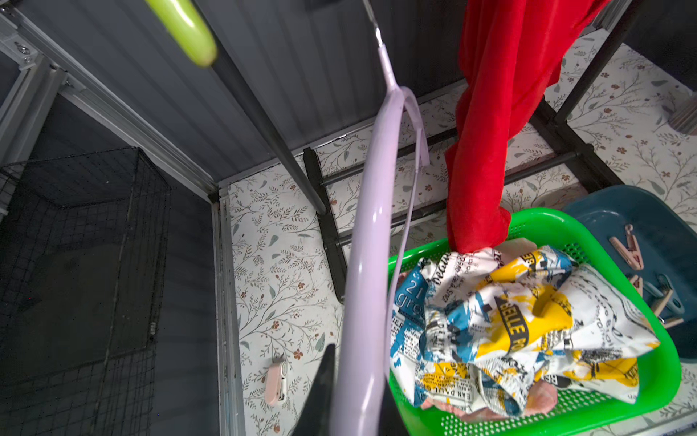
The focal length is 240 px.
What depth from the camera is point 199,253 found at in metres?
0.617

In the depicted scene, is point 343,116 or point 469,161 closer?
point 469,161

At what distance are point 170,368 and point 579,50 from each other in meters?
1.158

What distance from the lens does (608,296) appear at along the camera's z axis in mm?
300

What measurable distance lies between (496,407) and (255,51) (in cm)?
68.3

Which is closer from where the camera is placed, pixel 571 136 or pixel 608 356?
pixel 608 356

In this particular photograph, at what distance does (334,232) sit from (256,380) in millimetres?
312

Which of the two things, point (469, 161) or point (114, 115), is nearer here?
point (469, 161)

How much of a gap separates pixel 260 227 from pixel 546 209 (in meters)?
0.591

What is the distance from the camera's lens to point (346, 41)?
531 millimetres

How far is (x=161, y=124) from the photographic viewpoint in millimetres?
556

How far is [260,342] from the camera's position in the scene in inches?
19.94

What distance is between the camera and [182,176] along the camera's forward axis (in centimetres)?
64.4

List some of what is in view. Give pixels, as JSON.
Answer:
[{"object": "bare lilac hanger", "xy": [370, 245]}]

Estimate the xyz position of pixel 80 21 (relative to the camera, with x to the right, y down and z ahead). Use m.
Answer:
(-0.425, -0.290, 0.387)

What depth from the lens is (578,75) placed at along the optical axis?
1.999 feet

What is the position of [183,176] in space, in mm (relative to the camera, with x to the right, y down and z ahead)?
(-436, -101, 647)

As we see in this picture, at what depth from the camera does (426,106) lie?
668mm
